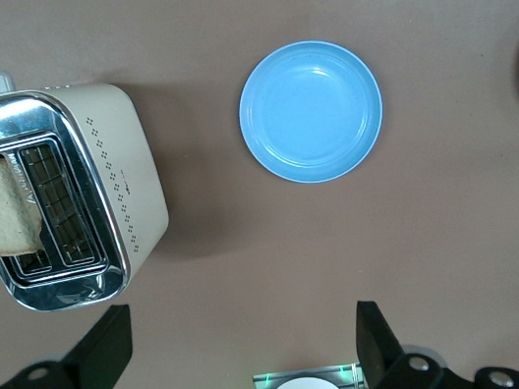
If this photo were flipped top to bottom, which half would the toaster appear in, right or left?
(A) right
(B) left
(B) left

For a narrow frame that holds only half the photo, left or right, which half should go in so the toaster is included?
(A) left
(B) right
(A) left

